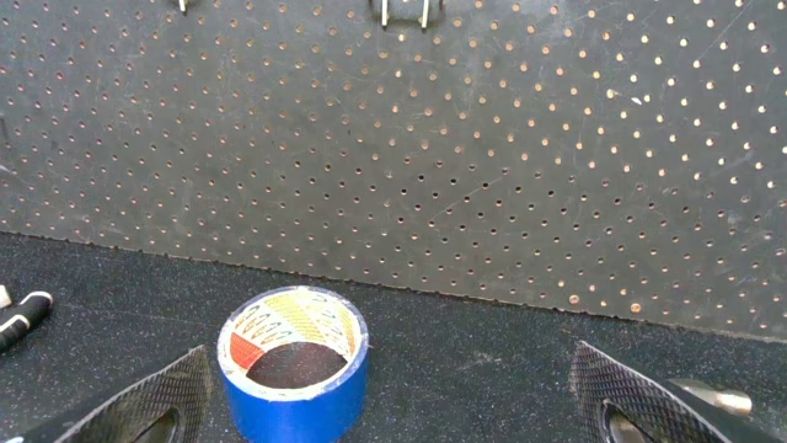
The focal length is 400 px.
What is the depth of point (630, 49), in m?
0.268
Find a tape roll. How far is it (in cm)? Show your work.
Position in the image: (288, 407)
Opposite edges: (220, 365), (367, 363)
Size in the image = √((367 - 220)² + (365 - 363)²) = 147 px
Actual size ≈ 8.4 cm
Distance from the camera = focal length · actual size / size in the image = 400 · 8.4 / 147 = 22.9 cm
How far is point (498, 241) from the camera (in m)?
0.333
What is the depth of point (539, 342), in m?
0.318
